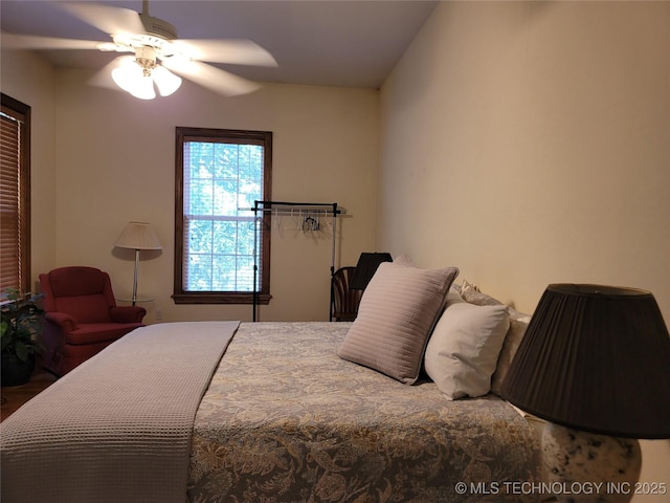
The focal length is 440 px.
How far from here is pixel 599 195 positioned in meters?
1.42

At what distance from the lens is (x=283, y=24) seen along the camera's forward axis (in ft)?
10.5

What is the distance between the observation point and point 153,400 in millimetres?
1434

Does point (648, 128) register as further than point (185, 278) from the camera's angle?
No

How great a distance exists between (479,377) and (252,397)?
0.81 meters

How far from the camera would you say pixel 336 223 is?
4719mm

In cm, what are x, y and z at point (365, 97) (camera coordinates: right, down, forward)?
(33, -162, 466)

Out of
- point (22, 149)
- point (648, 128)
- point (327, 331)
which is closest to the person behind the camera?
point (648, 128)

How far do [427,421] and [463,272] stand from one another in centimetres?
126

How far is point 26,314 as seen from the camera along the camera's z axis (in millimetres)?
3426

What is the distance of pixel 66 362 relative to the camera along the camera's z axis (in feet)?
11.4

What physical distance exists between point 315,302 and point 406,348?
118 inches

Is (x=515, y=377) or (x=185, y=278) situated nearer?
(x=515, y=377)

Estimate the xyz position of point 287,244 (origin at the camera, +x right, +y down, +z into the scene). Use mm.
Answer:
(-501, -72, 4648)

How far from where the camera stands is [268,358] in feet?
6.59

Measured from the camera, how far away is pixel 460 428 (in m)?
1.38

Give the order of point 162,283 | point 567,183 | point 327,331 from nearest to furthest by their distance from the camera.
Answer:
point 567,183 → point 327,331 → point 162,283

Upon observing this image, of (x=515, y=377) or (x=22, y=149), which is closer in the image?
(x=515, y=377)

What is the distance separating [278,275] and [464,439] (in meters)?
3.46

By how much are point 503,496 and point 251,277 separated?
3.63m

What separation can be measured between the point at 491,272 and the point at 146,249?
3494mm

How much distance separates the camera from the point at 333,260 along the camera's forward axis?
4.69 meters

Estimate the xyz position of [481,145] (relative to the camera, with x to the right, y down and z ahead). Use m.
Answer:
(0.76, -0.55, 2.29)
